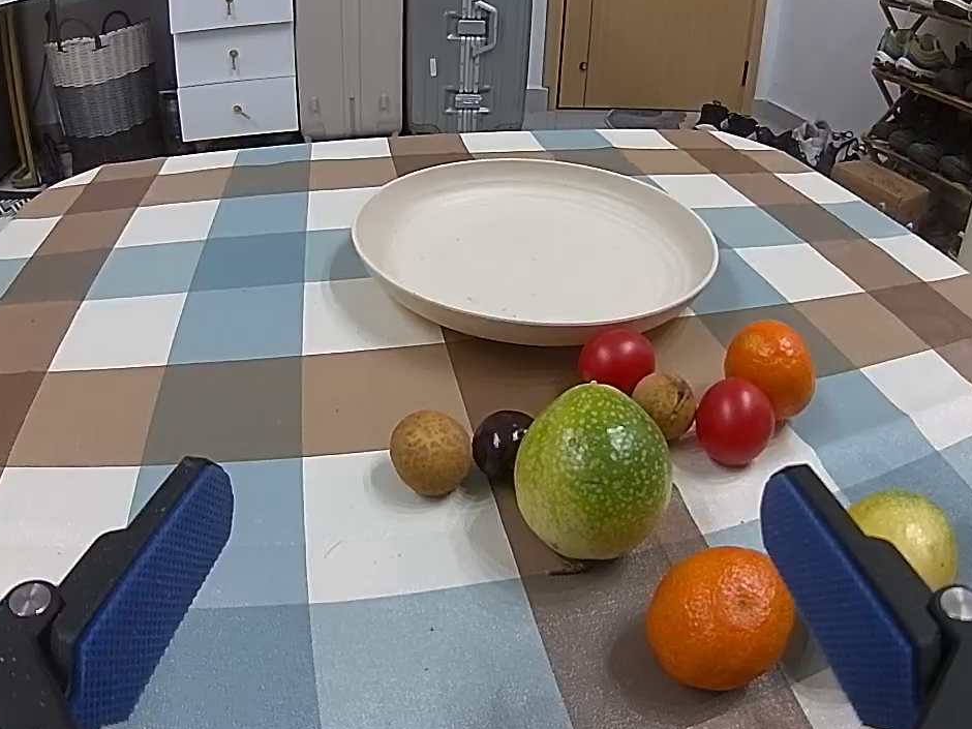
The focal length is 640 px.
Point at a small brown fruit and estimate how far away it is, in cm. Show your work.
Location: (665, 395)
Edges: (648, 375), (689, 426)
Size in the image = √((689 − 648)² + (426 − 375)²) = 65 px
True size ≈ 2.9 cm
Distance = focal length × true size ÷ size in the image = 640 × 2.9 ÷ 65 = 28.6 cm
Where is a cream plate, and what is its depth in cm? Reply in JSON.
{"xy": [504, 250], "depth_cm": 41.9}
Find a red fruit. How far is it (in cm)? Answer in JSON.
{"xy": [733, 414], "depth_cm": 25.1}
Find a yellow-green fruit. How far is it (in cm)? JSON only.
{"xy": [906, 520], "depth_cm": 15.8}
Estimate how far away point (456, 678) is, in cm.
17.5
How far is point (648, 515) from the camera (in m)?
0.197
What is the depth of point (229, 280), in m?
0.379
